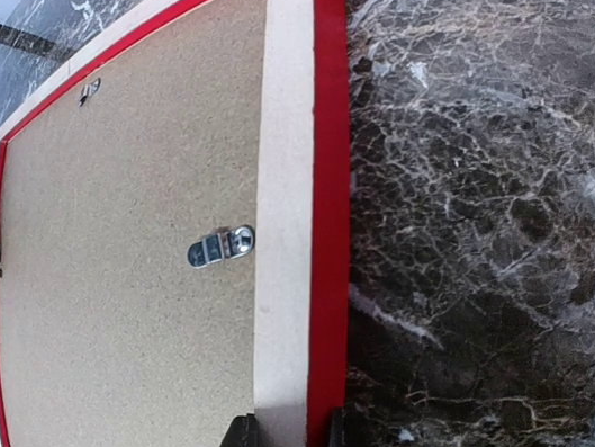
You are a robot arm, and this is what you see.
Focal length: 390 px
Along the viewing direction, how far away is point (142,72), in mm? 154 mm or so.
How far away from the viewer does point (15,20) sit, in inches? It's roughly 16.8 in from the lens.
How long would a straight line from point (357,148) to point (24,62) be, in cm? It's about 41.8 cm.
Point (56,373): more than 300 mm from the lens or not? no
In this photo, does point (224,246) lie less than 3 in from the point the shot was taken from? no
